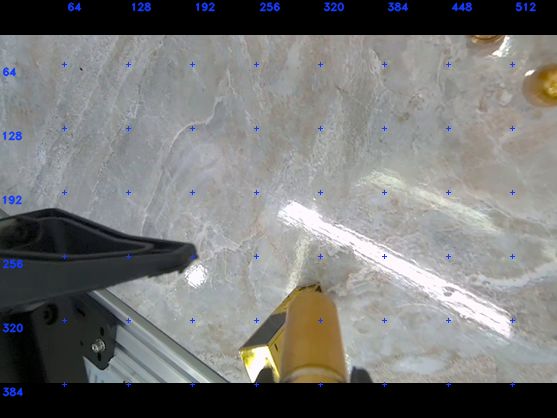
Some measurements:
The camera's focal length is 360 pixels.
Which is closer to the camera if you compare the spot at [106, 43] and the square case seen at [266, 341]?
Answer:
square case seen at [266, 341]
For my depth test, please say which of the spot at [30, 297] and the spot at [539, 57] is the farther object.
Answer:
spot at [539, 57]
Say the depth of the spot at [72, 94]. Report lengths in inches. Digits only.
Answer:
14.2
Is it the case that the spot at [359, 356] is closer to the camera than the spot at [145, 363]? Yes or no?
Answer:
Yes.
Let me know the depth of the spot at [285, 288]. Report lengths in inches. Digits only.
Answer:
11.5
